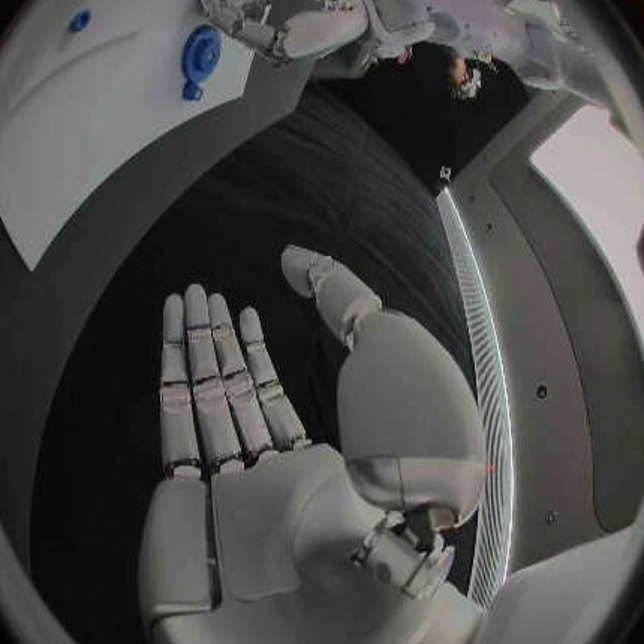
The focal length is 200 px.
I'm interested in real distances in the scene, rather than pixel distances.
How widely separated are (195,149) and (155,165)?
0.096m

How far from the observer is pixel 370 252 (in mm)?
1162

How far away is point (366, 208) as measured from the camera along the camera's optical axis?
1.298 m

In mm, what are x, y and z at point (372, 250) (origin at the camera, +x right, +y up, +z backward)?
(303, 344, -1172)

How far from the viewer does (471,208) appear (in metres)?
1.919

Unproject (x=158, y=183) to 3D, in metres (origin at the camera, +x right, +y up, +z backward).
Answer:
(-0.233, 0.163, -0.205)

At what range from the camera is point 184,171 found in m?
0.256

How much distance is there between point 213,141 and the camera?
0.950 ft

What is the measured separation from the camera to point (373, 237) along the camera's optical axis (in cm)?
123.0

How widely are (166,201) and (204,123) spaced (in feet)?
0.393

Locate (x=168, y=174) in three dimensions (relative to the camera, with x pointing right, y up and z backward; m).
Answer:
(-0.227, 0.181, -0.219)

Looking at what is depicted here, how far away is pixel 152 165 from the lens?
174 mm

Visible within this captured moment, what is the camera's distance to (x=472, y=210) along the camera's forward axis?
6.228 ft

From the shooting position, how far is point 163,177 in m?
0.212
